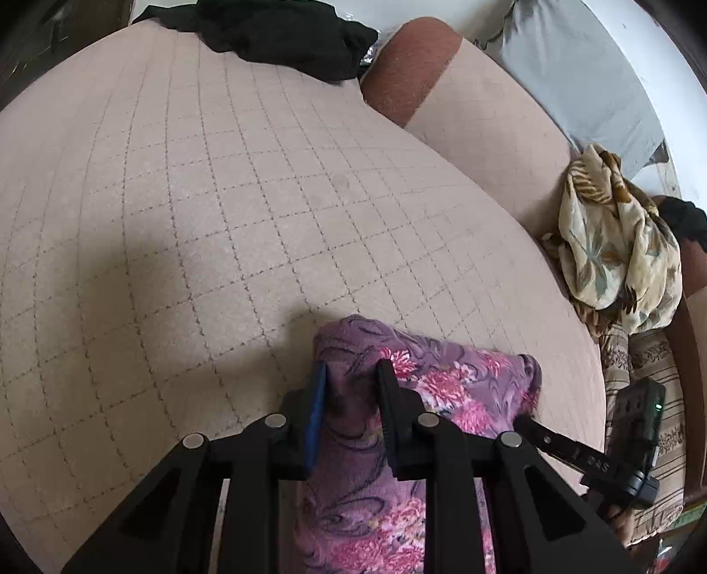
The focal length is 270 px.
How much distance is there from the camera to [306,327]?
154 mm

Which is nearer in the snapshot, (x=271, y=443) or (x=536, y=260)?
(x=271, y=443)

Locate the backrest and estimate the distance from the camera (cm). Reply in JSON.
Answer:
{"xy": [481, 116], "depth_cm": 35.5}

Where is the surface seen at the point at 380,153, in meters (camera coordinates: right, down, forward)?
(0.032, -0.158, 0.294)

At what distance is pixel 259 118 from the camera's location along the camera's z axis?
0.213 m

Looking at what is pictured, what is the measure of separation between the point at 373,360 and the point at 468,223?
0.920ft

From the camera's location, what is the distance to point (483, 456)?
0.061 meters

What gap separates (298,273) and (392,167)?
7.72 inches

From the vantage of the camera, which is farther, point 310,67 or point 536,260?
point 536,260

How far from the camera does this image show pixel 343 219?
20.9cm

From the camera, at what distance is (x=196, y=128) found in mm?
171

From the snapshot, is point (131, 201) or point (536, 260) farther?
point (536, 260)

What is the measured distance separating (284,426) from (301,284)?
0.102 meters

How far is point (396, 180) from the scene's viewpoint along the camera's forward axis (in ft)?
0.915

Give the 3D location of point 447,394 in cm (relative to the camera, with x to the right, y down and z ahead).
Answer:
(4.9, 5.5, 12.9)

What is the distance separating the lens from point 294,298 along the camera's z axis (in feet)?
0.518

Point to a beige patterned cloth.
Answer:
(615, 237)

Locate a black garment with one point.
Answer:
(282, 32)

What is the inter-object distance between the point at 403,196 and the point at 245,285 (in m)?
0.193

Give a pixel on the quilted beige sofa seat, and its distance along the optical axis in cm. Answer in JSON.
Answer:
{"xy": [219, 197], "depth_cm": 16.0}

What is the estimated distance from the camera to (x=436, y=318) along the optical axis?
8.34 inches

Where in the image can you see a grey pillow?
(571, 72)
